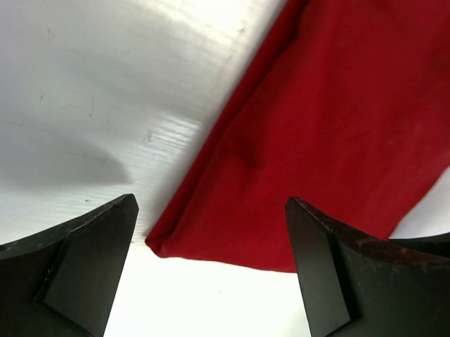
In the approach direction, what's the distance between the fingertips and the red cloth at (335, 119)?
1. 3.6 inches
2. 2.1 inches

2

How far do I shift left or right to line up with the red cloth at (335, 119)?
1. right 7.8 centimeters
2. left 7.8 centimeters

1

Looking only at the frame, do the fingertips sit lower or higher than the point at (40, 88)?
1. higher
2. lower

2

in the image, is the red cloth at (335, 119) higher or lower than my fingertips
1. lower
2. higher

2

